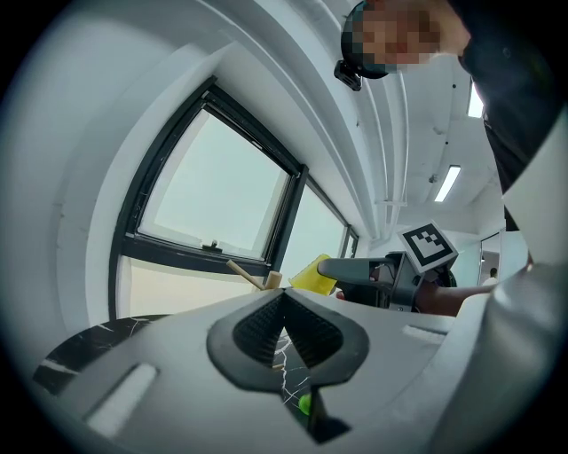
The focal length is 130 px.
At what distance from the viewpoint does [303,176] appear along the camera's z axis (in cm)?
107.0

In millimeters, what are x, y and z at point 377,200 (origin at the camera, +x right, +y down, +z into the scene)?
(1302, -304, 1621)

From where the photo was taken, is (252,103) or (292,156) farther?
(292,156)

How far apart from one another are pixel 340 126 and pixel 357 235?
104.98 inches

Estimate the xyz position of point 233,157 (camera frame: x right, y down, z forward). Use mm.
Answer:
(-295, -392, 728)

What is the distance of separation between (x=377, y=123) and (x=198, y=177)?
1.145 meters

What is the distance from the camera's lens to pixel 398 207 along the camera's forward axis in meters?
1.584

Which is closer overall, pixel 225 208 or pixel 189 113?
pixel 189 113

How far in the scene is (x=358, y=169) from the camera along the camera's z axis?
1225 millimetres

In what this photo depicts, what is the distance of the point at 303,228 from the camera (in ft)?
4.351

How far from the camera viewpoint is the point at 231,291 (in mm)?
796

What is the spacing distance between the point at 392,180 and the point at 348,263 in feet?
5.095

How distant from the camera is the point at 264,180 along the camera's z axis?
36.31 inches

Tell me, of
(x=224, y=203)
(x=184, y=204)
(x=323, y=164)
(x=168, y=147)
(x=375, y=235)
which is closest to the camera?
(x=168, y=147)

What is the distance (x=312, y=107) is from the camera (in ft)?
2.313

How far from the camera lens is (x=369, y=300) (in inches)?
6.83

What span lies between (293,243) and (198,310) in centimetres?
117.2

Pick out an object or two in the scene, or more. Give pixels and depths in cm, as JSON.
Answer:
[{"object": "tree", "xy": [273, 280], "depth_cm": 19.3}, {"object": "yellow cup", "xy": [313, 274], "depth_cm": 20.3}]
